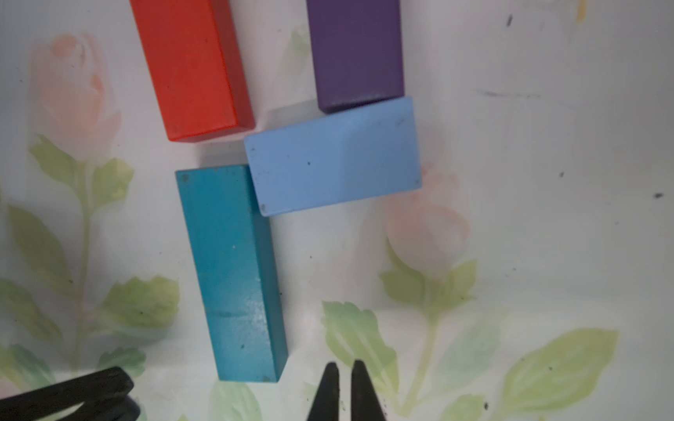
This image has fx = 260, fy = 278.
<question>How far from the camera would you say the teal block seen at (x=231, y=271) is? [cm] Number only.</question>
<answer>10.7</answer>
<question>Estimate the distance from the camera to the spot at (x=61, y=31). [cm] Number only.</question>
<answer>11.0</answer>
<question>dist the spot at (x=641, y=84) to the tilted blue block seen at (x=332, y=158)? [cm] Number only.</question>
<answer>10.4</answer>
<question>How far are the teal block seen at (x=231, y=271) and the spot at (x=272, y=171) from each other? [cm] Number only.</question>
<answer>4.2</answer>
